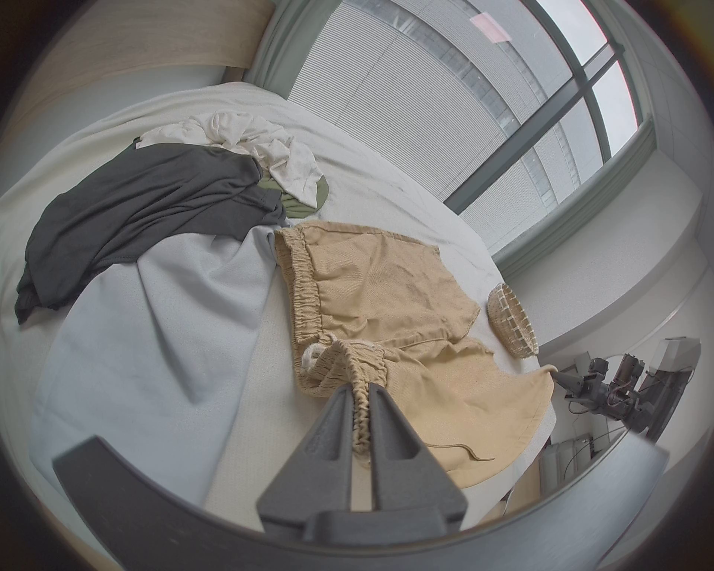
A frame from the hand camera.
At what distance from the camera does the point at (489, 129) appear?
It's 90.6 cm away.
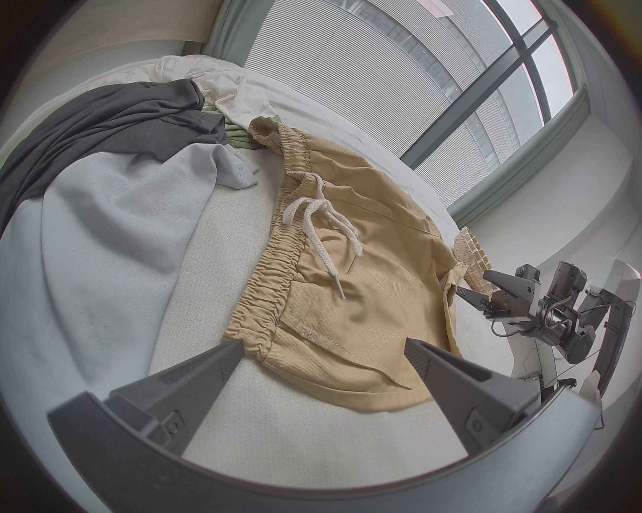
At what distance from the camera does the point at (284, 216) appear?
It's 15.6 cm away.
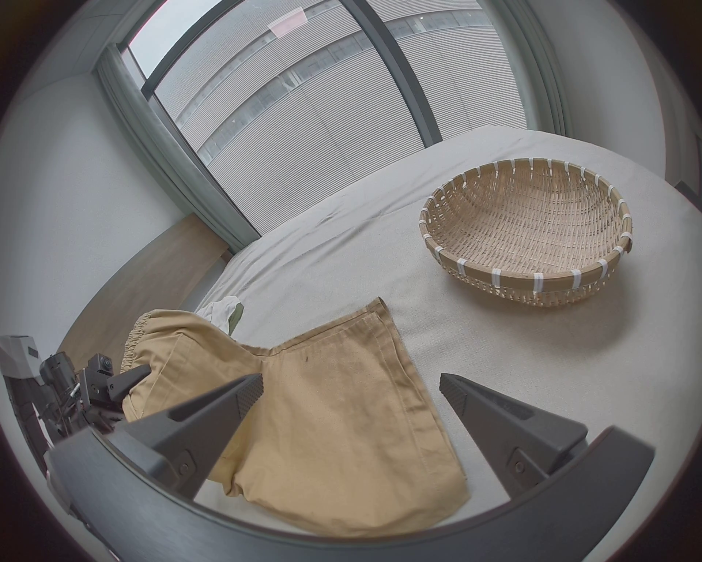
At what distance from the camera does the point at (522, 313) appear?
It's 15.1 cm away.
